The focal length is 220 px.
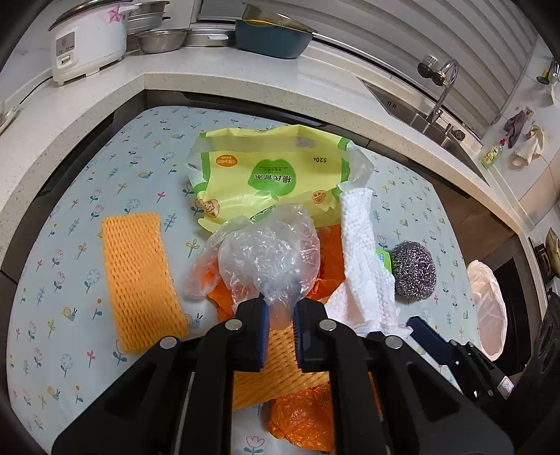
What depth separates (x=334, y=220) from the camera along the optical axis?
0.171 m

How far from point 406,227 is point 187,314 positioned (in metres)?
0.319

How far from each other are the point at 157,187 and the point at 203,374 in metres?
0.239

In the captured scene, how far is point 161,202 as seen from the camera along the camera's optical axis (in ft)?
0.725

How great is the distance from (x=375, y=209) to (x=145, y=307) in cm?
31.3

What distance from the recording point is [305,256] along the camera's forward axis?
0.394 ft

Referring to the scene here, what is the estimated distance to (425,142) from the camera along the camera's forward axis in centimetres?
41.6

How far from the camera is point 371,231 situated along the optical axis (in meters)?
0.173

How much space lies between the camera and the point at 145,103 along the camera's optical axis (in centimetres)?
34.5

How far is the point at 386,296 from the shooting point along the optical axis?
15.3 cm

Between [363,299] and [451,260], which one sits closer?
[363,299]

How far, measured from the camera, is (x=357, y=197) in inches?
6.56

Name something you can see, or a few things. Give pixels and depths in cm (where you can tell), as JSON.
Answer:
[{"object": "clear plastic bag", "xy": [270, 257]}, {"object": "floral tablecloth", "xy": [105, 182], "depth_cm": 21.5}, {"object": "pale bag", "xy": [487, 308]}]

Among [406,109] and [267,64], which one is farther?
[406,109]

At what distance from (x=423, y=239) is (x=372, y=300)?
22.9cm

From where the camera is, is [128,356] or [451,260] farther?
[451,260]

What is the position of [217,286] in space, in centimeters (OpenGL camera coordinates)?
(-5.3, -5.0, -17.1)

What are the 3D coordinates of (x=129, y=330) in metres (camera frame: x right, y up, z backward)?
(-0.124, -0.084, -0.129)
